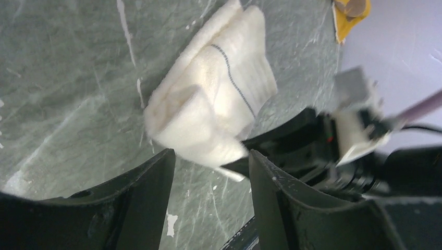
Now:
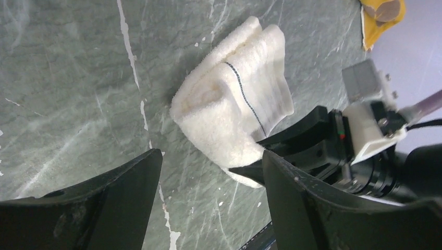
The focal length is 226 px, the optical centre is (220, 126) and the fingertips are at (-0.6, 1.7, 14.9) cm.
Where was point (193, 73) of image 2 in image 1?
[182, 55]
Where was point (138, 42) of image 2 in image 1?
[134, 21]
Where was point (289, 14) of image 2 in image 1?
[270, 4]
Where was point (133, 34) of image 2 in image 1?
[129, 12]
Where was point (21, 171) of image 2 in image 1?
[21, 144]
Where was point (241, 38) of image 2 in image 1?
[223, 19]
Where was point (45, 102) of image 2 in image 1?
[46, 75]
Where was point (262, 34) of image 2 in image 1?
[244, 15]
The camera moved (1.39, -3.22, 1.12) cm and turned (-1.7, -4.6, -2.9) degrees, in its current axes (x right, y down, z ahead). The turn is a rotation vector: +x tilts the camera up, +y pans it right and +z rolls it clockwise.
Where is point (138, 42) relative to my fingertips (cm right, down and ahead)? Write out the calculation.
Same point in image 1: (134, 21)
Lens distortion: small
Corrected for the turn = (134, 21) rotated by (1.7, 4.6, 2.9) degrees = (159, 12)
Parallax in y = 12 - 42 = -30 px
Pixels from centre = 12 - 126 = -114 px
Depth = (focal length × move down - pixels from centre × move ahead) / parallax = (226 × (-3.22) - (-114) × 1.12) / (-30) = (-727.72 - (-127.68)) / (-30) = -600.04 / (-30) = 20.0 cm
Right of the camera = (x - centre x) × depth / focal length = (138 - 220) × 20.0 / 226 = -7.3 cm
Down from the camera = (y - centre y) × depth / focal length = (42 - 126) × 20.0 / 226 = -7.4 cm
From the fingertips = (right, down, depth) - fingertips = (-7.3, -7.4, 20.0) - (-0.6, 1.7, 14.9) = (-6.7, -9.1, 5.1) cm
Is that point where the fingertips would close? no
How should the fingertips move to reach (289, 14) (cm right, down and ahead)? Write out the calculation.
Same point in image 1: (270, 4)
Lens distortion: small, but there's too little parallax to triangulate reliably
Depth by eye ≈ 31.4 cm
Right of the camera ≈ 9.7 cm
Down from the camera ≈ -15.7 cm
From the fingertips = (right, down, depth) - fingertips = (9.7, -15.7, 31.4) - (-0.6, 1.7, 14.9) = (10.3, -17.4, 16.5) cm
Is that point where the fingertips would close? no
